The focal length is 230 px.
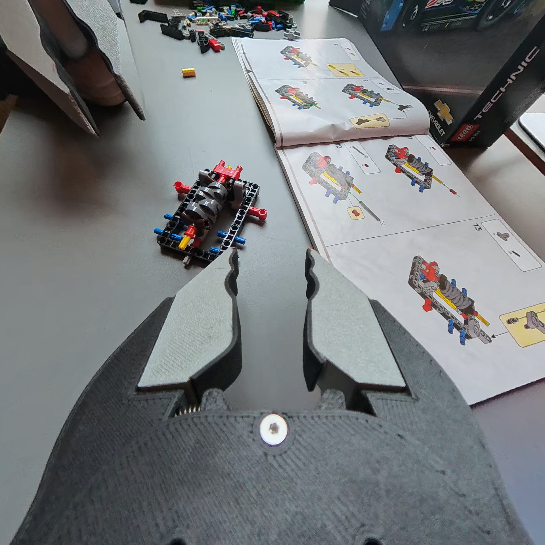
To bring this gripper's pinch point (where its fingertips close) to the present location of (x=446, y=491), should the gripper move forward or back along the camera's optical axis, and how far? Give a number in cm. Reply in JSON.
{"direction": "back", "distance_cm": 11.1}

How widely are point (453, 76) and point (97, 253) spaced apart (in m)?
0.403

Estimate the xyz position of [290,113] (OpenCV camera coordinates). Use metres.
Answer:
(0.019, -0.174, 0.250)

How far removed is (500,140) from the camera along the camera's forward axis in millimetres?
291

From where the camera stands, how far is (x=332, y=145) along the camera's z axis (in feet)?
0.834

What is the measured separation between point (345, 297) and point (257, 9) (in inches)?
22.49

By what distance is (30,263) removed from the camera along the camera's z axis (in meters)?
0.171

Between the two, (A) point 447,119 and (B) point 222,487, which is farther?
(A) point 447,119

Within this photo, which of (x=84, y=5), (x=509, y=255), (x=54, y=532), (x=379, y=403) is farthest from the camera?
(x=509, y=255)

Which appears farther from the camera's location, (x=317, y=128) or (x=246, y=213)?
(x=317, y=128)

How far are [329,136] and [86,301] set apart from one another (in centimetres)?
27.3

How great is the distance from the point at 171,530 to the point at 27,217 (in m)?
0.255

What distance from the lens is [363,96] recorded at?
29.1 centimetres

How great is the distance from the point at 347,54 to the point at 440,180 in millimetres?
286

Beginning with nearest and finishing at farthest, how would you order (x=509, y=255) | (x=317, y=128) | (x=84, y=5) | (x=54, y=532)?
1. (x=54, y=532)
2. (x=84, y=5)
3. (x=509, y=255)
4. (x=317, y=128)

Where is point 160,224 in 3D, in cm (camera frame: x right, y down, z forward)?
(-9.6, -4.1, 19.5)

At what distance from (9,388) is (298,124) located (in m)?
0.312

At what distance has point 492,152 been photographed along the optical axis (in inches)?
10.93

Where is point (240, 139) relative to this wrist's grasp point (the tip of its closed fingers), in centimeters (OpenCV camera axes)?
(-3.5, -13.4, 10.0)

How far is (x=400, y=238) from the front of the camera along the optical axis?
8.02 inches

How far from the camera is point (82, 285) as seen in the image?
16.7 centimetres

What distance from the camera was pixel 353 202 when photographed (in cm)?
21.9

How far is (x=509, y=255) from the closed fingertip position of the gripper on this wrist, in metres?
0.218

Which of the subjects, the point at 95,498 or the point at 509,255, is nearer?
the point at 95,498

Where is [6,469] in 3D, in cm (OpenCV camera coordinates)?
(-14.0, 10.3, 12.0)

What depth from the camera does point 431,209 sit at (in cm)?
22.2

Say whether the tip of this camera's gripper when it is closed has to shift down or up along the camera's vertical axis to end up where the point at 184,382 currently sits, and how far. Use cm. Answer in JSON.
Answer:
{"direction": "down", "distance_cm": 4.4}
